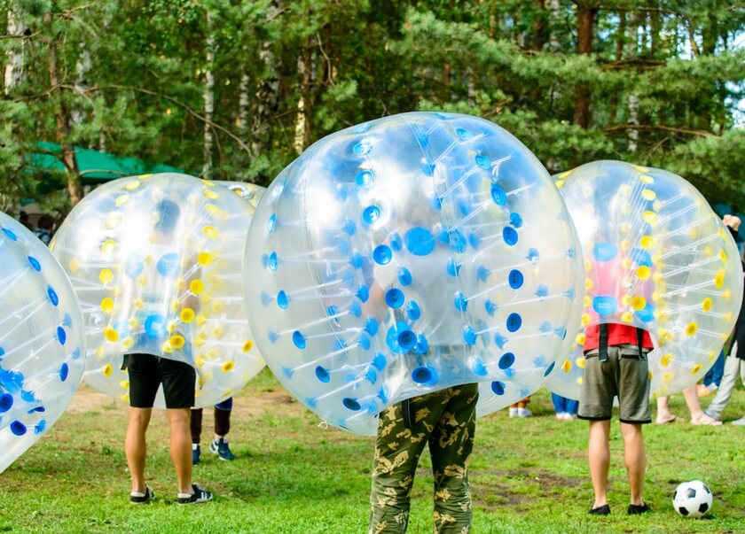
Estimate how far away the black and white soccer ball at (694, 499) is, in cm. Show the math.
Endpoints: (672, 499), (713, 499)
Actual size ≈ 24.3 cm
Size in the image = 713 - 672 = 41 px
Focal length ≈ 1000 px
Depth = focal length * actual size / size in the image = 1000 * 24.3 / 41 = 592.7 cm
